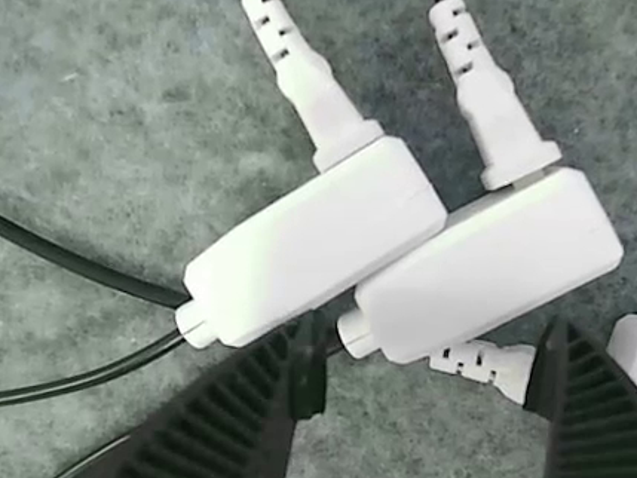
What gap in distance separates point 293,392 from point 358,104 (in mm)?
68

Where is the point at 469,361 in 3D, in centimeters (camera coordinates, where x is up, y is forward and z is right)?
(-2.7, 14.6, 3.3)

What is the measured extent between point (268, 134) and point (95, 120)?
40mm

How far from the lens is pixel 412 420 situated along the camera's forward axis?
0.162 m

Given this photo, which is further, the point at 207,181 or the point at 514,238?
the point at 207,181

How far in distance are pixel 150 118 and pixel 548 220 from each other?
92 millimetres

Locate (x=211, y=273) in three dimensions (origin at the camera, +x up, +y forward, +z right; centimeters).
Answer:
(-0.7, 13.3, -2.1)

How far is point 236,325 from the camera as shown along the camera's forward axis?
0.133 metres

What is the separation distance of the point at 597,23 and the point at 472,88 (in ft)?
0.127

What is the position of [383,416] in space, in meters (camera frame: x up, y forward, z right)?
(-0.043, 0.163, 0.016)

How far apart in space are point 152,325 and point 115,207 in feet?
0.098

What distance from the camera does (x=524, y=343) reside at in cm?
15.5

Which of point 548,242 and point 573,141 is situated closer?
point 548,242

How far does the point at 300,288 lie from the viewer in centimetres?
13.0

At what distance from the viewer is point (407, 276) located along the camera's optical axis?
129 mm

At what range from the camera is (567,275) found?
12.5cm

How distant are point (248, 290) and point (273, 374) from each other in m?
0.024

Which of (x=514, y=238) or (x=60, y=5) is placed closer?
(x=514, y=238)

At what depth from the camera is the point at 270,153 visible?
0.511 feet

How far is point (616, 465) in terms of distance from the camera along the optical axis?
0.293 ft

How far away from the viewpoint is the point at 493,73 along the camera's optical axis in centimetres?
13.0
